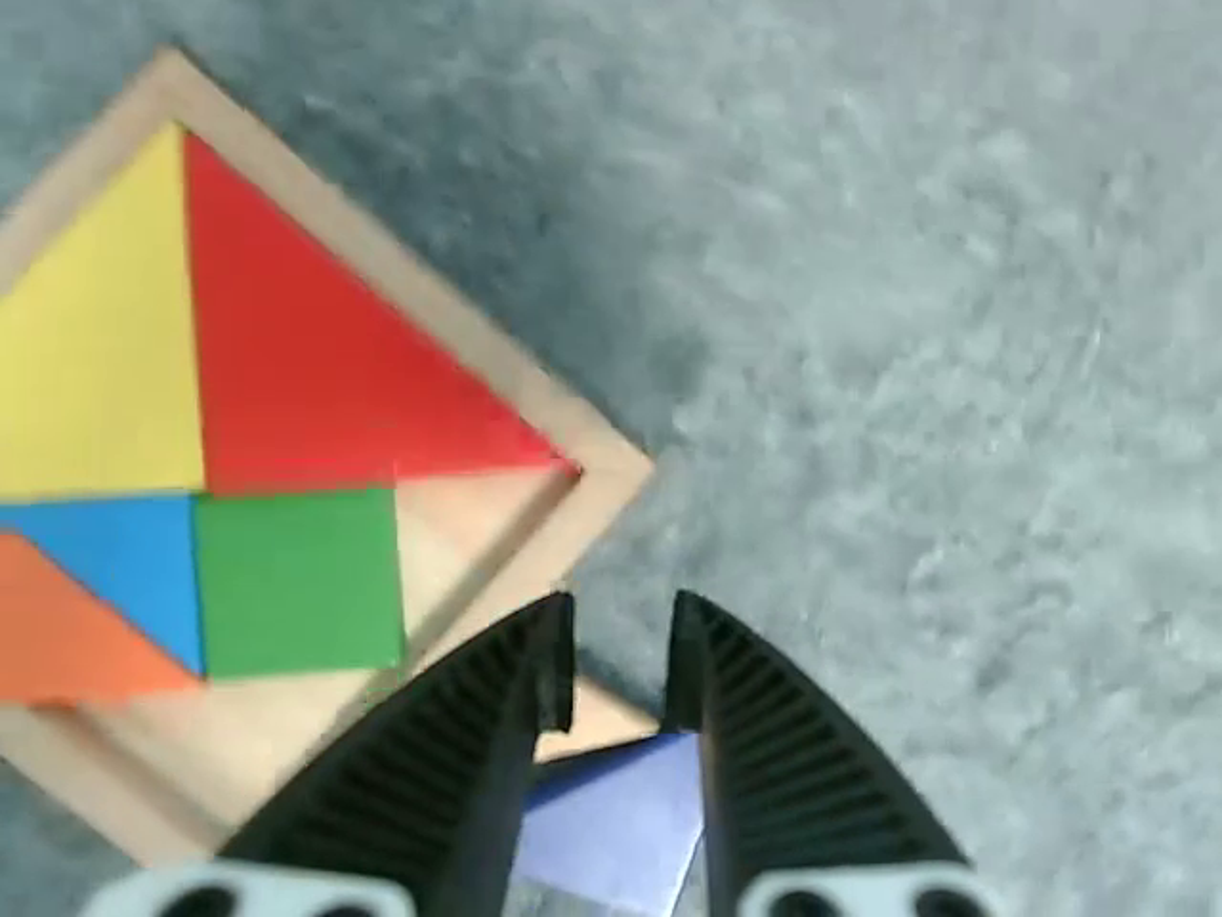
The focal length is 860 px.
Q1. Would a coin placed midway between the yellow triangle near <100, 390> and the red triangle near <325, 392> be on the right of the red triangle near <325, 392> in the photo?
A1. No

Q2. If this photo were mirrored by mistake, on which side of the red triangle near <325, 392> would the yellow triangle near <100, 390> appear, left or right?
A2. Right

Q3. If a spotlight crossed the photo starting at the left edge, would it light the green square before or after lighting the centre?
A3. Before

